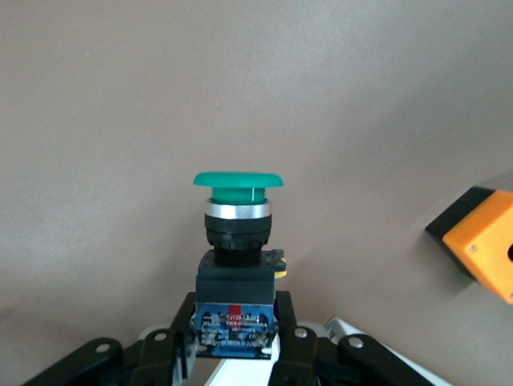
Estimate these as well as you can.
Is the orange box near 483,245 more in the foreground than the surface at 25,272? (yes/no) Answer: yes
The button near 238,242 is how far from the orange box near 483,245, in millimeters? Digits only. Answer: 258
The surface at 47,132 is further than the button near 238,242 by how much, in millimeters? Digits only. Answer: 171
